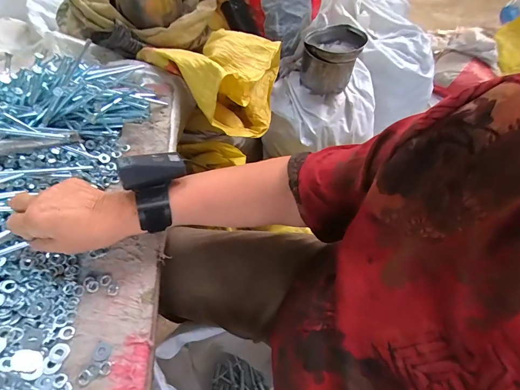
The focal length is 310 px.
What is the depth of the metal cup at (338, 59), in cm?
80.4
